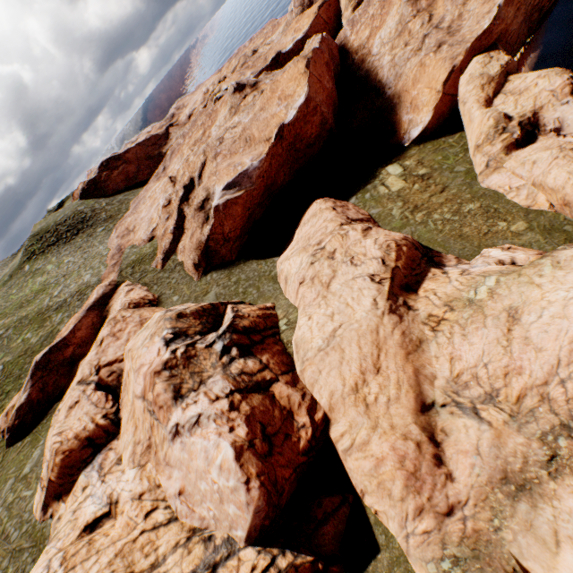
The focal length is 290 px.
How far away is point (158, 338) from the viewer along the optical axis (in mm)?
18922

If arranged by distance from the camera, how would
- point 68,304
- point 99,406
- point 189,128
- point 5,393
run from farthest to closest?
1. point 189,128
2. point 68,304
3. point 5,393
4. point 99,406

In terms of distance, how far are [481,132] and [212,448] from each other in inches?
1172

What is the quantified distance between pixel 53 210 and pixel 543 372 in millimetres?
97060

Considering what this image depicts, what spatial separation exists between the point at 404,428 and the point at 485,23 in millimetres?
35456

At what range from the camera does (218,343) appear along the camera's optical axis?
17594 millimetres

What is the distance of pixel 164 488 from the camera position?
15852 millimetres

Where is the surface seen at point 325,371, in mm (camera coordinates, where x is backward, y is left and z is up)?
(-16234, -2207, -4794)

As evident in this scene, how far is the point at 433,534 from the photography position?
11.3 m

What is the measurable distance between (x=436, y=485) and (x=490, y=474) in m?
2.16

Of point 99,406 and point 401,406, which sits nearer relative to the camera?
point 401,406

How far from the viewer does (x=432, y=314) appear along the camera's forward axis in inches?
625

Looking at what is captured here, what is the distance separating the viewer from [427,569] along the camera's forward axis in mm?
10758

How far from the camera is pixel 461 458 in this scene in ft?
40.4

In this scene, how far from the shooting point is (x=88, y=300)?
33188mm

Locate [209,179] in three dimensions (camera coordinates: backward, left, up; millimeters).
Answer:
(-31406, 8391, 11728)

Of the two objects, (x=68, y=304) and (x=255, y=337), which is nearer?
(x=255, y=337)

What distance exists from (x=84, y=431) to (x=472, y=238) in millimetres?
30092

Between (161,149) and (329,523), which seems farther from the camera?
(161,149)

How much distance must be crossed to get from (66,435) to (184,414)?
11.0m

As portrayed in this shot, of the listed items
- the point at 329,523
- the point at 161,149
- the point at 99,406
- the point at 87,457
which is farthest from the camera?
the point at 161,149

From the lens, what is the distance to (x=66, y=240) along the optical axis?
5222cm

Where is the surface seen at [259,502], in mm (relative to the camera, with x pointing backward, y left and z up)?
(-12047, 1148, -9092)
